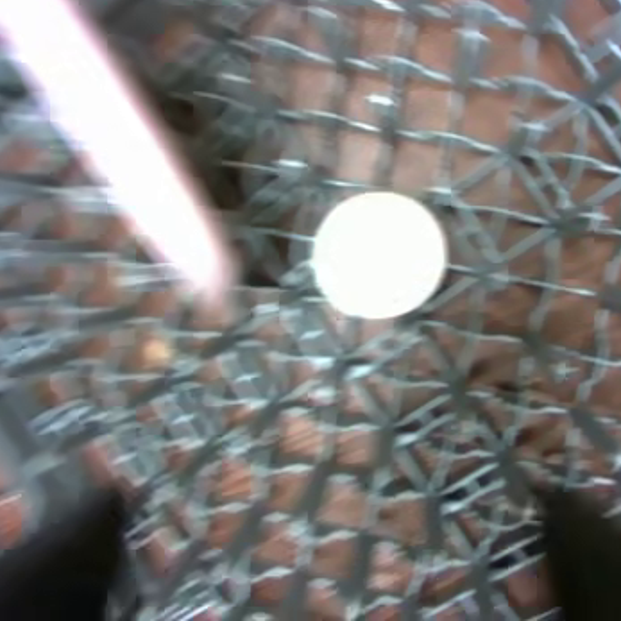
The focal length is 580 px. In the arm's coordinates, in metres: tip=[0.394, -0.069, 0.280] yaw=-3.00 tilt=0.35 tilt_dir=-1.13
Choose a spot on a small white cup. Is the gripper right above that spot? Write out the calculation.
Small white cup: at (378, 255)
Going straight down, the gripper lands at: (381, 312)
Gap right in the image ≈ 0.001 m
Gap up in the image ≈ 0.038 m
Image right, in the arm's axes = (cos(yaw), sin(yaw)) = (cos(-3.00), sin(-3.00)) = (-0.990, -0.141)
Image up, in the arm's axes = (-sin(yaw), cos(yaw)) = (0.141, -0.990)
Move = gap right · image right + gap up · image up = 0.001 · (-0.990, -0.141) + 0.038 · (0.141, -0.990) = (0.004, -0.038) m
New position = tip + move = (0.394, -0.069) + (0.004, -0.038) = (0.398, -0.107) m
Length of the move = √(0.004² + (-0.038)²) = 0.038 m
Lined up (within 0.02 m)? 0.038 ≥ 0.02, so no
